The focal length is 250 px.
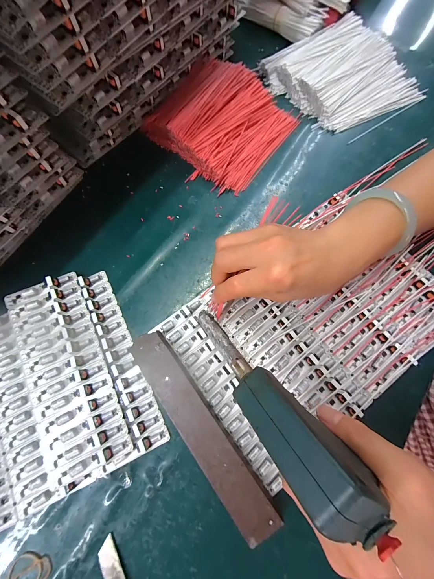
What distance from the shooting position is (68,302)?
26.4 cm

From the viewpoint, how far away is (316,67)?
34.4 cm

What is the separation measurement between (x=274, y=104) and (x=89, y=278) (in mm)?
337

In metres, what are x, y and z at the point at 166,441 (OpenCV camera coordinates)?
(-0.049, 0.147, 0.239)

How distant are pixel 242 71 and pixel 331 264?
0.298 m

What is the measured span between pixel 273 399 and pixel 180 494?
0.165 meters

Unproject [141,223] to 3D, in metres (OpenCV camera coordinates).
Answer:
(-0.093, -0.081, 0.304)

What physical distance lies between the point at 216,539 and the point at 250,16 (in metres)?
0.680

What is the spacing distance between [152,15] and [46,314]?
1.042ft

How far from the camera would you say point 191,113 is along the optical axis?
307mm

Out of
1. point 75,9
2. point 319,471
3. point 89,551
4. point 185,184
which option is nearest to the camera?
point 319,471

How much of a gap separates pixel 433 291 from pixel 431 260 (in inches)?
1.73

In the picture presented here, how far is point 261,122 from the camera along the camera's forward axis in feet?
1.087

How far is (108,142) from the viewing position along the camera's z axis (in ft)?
1.072

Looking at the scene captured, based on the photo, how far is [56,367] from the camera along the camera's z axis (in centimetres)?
24.2

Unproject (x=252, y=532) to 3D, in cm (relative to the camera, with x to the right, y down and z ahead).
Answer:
(3.0, 20.4, 20.7)

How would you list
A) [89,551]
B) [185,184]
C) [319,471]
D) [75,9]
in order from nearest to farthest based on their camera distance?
[319,471] < [75,9] < [89,551] < [185,184]

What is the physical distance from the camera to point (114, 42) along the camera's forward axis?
229mm

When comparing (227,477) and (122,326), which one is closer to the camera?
(227,477)

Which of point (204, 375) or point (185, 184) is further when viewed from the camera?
point (185, 184)

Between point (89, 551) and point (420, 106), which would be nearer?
point (89, 551)

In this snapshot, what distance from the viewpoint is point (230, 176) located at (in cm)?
31.6

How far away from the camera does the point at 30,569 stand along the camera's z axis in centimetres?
21.4
